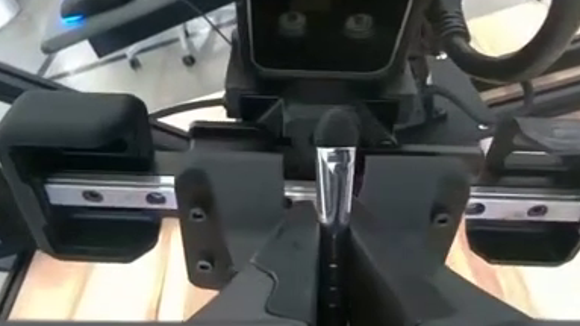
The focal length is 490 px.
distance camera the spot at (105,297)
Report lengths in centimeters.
39.3cm, roughly.
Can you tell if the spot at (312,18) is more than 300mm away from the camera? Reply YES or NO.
NO
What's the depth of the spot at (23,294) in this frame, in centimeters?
About 42.3cm from the camera.
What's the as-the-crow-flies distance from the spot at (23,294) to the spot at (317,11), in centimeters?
Around 40.8cm.
